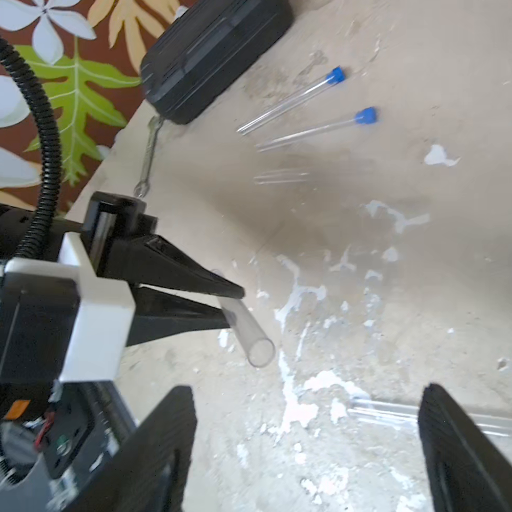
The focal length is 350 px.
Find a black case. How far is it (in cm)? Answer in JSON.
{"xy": [217, 38], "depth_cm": 49.0}
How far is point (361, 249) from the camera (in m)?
0.332
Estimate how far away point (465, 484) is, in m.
0.071
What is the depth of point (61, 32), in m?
0.592
